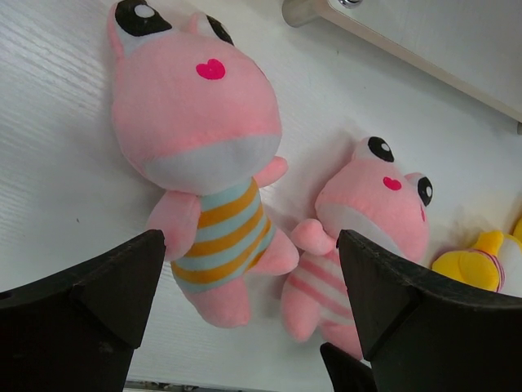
<question>What's the spacing between the jaw tips and the pink striped toy located at (x=369, y=199)? No need to be exact.</question>
<answer>15 centimetres.</answer>
<question>Guess how far the yellow toy located at (x=490, y=265) is from the lens. No need to be exact.</question>
<answer>40 centimetres.</answer>
<question>Relative to my gripper, is the yellow toy located at (x=490, y=265) on the left or the right?</question>
<answer>Right.</answer>
<question>Would a 6 centimetres advance of the TCP along its approach vector fall short of the orange-and-pale-blue striped shirt located at (x=234, y=234)?</question>
<answer>No.</answer>
